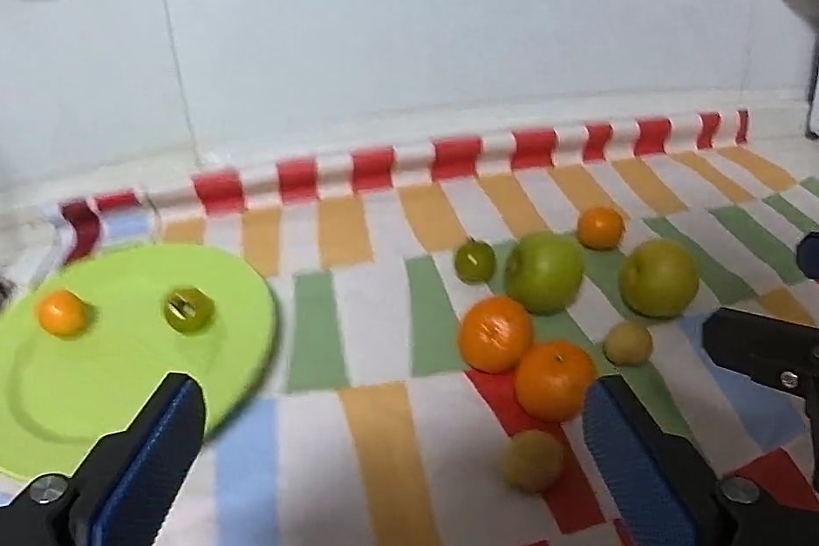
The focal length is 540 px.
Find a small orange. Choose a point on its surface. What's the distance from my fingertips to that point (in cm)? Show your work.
Where the fingertips would meet: at (392, 375), depth ≈ 13.1 cm
Small orange: at (498, 333), depth ≈ 26.7 cm
Forward = object depth - fingertip depth = 26.7 - 13.1 = 13.6 cm
Right of the fingertips ≈ 5.4 cm
Down from the fingertips ≈ 1.5 cm
Distance = √(forward² + right² + down²) = √(13.6² + 5.4² + 1.5²) = 14.7 cm
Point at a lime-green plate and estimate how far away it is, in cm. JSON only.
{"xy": [38, 396], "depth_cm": 26.9}
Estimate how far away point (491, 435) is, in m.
0.246
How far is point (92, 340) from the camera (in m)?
0.316
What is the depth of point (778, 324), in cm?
11.8
